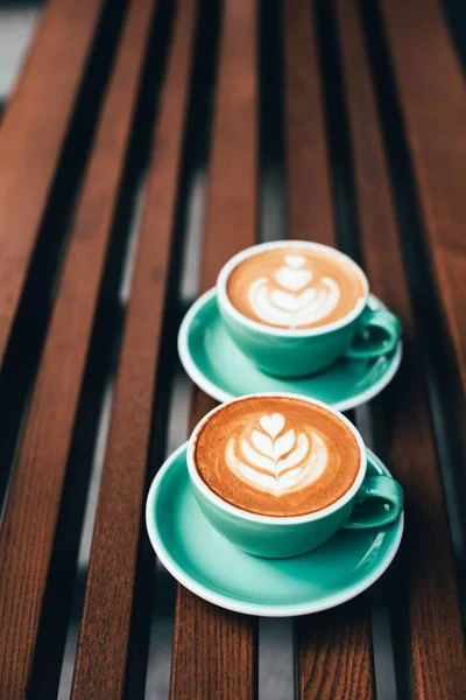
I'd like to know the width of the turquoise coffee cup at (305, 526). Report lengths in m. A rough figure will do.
0.08 meters
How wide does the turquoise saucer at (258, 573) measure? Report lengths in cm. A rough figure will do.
13 centimeters
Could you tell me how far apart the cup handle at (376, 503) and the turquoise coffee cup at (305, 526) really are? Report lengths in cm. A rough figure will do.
6 centimeters
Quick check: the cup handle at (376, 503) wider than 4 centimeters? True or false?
False
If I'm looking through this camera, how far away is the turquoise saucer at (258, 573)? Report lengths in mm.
604 millimeters
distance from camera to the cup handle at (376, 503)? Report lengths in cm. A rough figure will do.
62 centimeters
